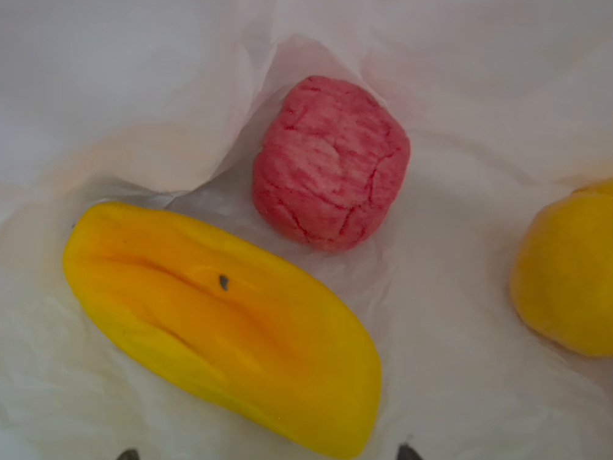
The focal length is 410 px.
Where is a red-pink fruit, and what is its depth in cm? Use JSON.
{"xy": [329, 165], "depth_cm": 15.9}
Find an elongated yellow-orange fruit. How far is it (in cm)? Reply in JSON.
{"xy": [220, 324], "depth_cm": 14.5}
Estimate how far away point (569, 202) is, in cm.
16.3
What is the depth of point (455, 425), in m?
0.157
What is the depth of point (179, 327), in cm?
14.6
